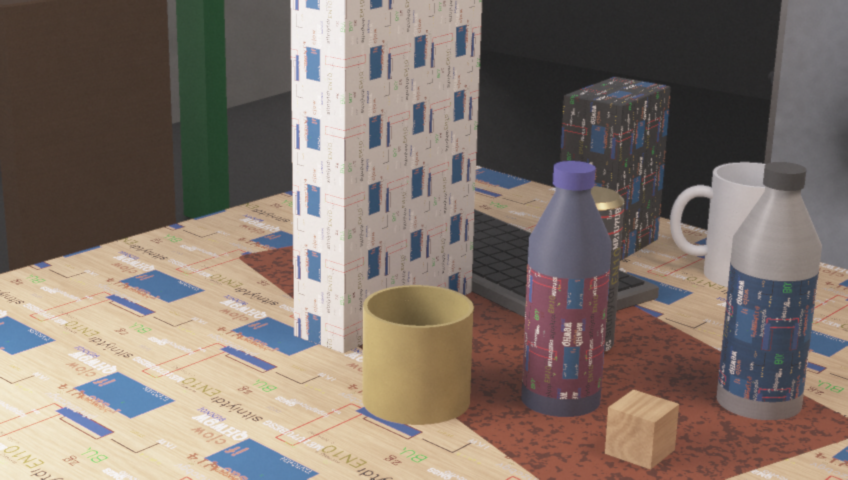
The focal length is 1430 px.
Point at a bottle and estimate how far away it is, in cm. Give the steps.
Position in the image: (770, 301)
Opposite edges: (756, 418), (786, 162)
Size in the image = √((786 − 756)² + (418 − 162)²) = 258 px
True size ≈ 19.4 cm
Distance = focal length × true size / size in the image = 1430 × 19.4 / 258 = 107.5 cm
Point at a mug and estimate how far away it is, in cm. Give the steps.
Position in the image: (417, 356)
Opposite edges: (363, 354), (471, 355)
Size in the image = √((471 − 363)² + (355 − 354)²) = 108 px
True size ≈ 8.0 cm
Distance = focal length × true size / size in the image = 1430 × 8.0 / 108 = 105.9 cm
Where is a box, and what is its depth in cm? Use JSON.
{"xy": [622, 148], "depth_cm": 133.8}
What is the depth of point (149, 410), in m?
1.069
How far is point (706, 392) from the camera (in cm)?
111.8
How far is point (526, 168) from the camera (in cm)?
399.4
